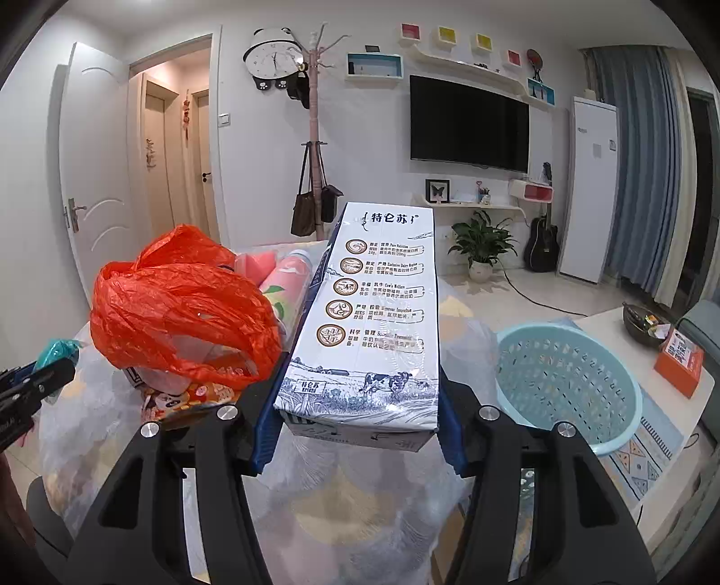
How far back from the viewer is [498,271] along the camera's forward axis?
7.085 feet

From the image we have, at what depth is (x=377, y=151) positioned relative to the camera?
1659mm

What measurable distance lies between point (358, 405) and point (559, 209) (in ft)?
9.382

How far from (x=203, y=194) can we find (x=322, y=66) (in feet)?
7.814

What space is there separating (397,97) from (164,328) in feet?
6.313

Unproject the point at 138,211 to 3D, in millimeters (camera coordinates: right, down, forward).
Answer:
(-1751, -638, 1598)

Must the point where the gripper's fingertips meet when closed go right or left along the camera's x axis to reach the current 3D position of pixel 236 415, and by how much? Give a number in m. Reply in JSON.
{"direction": "left", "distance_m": 0.037}

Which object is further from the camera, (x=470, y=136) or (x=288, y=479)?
(x=470, y=136)

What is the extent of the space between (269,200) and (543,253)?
7.582ft

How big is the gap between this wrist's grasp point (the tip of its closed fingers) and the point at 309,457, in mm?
79

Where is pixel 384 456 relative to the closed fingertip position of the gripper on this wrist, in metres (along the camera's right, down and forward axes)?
(0.014, 0.066, 0.023)

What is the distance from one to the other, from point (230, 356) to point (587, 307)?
2336 millimetres

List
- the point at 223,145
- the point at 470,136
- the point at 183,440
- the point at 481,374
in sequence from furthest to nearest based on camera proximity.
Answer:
the point at 470,136 → the point at 223,145 → the point at 481,374 → the point at 183,440

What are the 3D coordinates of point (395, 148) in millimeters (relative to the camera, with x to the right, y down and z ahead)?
(229, -961, 1664)

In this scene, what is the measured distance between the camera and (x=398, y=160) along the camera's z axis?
5.589 feet

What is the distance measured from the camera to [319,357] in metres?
0.090

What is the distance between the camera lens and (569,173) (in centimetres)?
184.3

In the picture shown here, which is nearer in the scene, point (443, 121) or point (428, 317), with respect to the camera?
point (428, 317)

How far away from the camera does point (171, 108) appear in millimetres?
2067

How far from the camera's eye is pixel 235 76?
1251 mm

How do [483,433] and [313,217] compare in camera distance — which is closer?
[483,433]

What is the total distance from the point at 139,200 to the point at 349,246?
7.864 feet

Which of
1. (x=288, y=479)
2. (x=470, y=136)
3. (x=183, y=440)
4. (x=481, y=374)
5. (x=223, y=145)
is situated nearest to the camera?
(x=183, y=440)

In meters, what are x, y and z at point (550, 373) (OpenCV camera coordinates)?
(0.344, 0.146, 0.403)

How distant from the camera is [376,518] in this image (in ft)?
0.376

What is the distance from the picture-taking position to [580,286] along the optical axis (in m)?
1.910

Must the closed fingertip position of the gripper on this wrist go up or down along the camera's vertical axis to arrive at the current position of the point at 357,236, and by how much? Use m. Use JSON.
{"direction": "up", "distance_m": 0.064}
